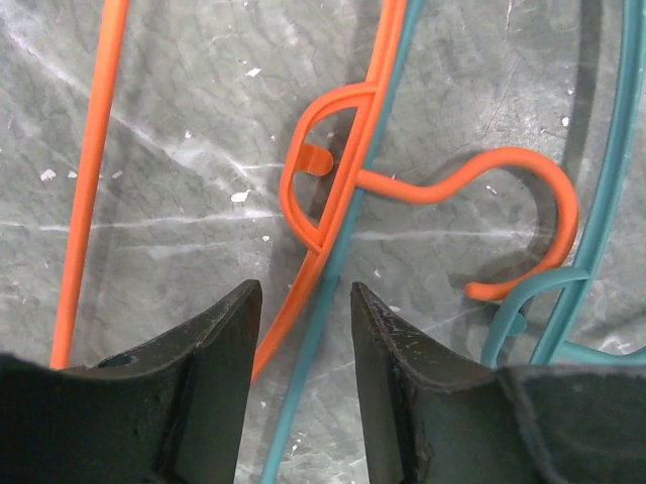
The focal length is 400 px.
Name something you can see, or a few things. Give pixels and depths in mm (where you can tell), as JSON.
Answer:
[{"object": "orange bar", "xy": [343, 151]}, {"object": "teal bar", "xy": [332, 266], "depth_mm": 166}]

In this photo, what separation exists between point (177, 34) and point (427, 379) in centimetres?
15.3

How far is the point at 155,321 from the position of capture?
0.177 metres

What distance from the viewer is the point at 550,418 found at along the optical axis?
0.114ft

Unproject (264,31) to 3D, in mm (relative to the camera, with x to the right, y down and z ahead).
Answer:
(-22, -81, 149)

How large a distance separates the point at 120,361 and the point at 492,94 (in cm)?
15.0

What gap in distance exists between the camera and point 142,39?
152mm

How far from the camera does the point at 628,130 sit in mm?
136

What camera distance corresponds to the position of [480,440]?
4.3cm

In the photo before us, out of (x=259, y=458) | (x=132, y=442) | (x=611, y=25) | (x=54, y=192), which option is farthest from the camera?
(x=259, y=458)

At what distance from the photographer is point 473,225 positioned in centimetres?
16.0

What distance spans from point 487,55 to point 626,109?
52mm

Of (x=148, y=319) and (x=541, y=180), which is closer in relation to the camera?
(x=541, y=180)

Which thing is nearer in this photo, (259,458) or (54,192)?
(54,192)

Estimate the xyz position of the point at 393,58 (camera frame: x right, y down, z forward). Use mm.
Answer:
(24, -64, 135)

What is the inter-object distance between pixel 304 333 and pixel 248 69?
111mm

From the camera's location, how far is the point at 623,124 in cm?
13.8

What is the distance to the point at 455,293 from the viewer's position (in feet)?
0.548
